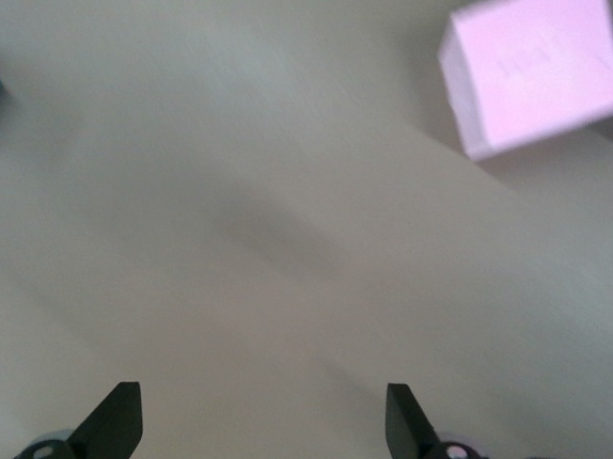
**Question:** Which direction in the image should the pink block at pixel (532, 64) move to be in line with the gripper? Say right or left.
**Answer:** left

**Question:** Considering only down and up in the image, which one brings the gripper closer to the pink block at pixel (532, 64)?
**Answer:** up

